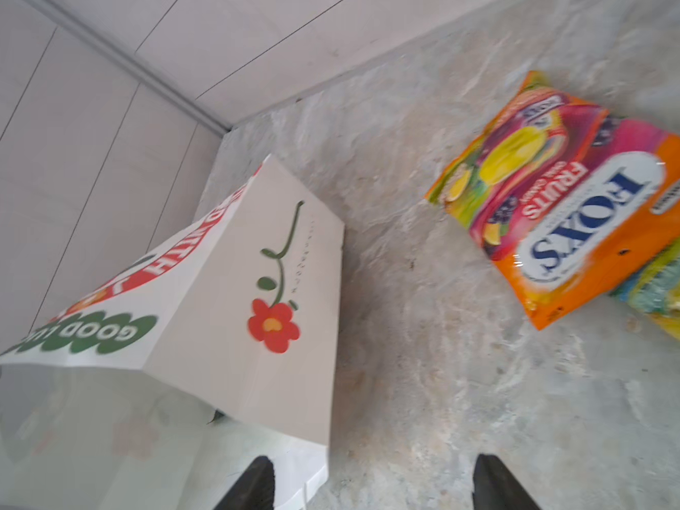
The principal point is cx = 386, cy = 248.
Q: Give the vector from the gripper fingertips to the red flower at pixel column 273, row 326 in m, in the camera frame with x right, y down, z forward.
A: (-0.068, -0.019, 0.142)
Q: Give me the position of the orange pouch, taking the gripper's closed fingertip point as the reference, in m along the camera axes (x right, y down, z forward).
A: (0.134, -0.105, 0.135)
